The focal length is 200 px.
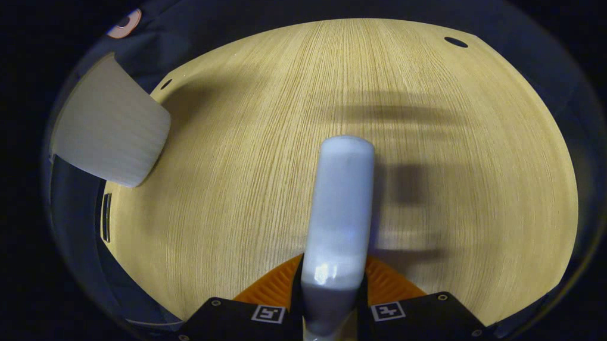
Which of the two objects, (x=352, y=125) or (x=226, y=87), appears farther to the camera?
(x=226, y=87)

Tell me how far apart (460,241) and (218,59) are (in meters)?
0.553

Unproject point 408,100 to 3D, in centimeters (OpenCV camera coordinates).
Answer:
(11.3, -8.9, 17.2)

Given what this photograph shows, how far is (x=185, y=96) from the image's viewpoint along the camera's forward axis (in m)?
0.312

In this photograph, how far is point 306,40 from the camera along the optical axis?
276 mm

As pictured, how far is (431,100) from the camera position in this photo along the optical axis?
0.541 feet

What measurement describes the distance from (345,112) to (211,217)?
0.616 feet

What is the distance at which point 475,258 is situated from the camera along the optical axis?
0.095 meters

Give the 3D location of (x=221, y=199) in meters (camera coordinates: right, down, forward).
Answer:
(-0.087, 0.034, 0.186)

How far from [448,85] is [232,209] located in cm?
30.3

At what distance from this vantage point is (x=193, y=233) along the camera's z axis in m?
0.182

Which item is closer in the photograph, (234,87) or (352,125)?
(352,125)

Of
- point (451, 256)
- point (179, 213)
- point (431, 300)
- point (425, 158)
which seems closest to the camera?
point (431, 300)

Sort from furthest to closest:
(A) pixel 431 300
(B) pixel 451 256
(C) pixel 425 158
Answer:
1. (C) pixel 425 158
2. (B) pixel 451 256
3. (A) pixel 431 300

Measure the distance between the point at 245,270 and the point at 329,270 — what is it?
9.9 centimetres

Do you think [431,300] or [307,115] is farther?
[307,115]

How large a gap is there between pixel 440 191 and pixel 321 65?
0.758ft

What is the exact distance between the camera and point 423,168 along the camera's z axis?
141mm

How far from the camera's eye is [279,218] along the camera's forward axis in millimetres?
161

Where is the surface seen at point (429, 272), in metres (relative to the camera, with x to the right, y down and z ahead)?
(0.098, 0.092, 0.106)

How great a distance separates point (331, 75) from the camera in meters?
0.216

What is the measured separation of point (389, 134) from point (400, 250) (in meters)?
0.117

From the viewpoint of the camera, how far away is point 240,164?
0.645 ft
